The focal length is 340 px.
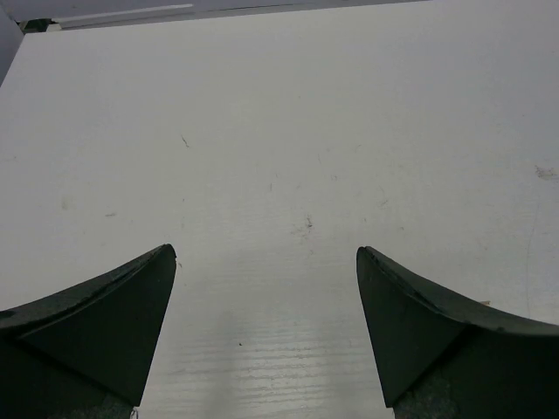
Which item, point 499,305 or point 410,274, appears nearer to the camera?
point 410,274

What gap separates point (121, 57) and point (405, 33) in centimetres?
30.5

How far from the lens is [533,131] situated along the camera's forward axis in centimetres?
28.6

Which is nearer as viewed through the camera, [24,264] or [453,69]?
[24,264]

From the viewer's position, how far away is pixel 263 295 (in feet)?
0.729

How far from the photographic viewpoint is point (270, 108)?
0.312 m

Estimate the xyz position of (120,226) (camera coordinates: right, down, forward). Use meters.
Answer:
(-0.116, 0.010, 0.254)

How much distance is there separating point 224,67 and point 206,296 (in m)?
0.236

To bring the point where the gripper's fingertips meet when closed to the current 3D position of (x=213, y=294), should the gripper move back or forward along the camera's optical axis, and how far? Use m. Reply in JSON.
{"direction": "forward", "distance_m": 0.075}

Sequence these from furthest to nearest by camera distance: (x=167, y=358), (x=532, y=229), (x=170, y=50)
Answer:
(x=170, y=50) > (x=532, y=229) > (x=167, y=358)

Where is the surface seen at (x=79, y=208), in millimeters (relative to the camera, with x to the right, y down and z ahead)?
(-154, -4, 264)

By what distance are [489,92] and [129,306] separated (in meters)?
0.348

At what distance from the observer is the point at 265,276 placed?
0.229 m

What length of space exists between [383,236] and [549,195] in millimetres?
132

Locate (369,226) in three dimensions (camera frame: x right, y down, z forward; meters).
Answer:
(0.065, 0.009, 0.245)

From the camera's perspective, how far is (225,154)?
286 millimetres

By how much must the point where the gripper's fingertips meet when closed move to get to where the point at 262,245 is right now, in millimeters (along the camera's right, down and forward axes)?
(-6, 5, 91)

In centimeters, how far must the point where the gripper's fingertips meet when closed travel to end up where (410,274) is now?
6.3

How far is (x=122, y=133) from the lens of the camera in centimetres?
30.4

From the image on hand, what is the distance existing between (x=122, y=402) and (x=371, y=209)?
199mm

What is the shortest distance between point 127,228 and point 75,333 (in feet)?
0.616

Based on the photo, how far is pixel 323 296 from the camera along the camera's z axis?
220mm

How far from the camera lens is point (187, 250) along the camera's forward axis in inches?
9.49

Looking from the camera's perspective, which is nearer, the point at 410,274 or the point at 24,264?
the point at 410,274

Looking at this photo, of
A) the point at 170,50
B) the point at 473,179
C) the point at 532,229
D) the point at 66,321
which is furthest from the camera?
the point at 170,50

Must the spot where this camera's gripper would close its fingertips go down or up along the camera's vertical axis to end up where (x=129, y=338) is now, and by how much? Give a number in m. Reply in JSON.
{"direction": "down", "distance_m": 0.021}

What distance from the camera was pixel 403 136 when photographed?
11.35 inches
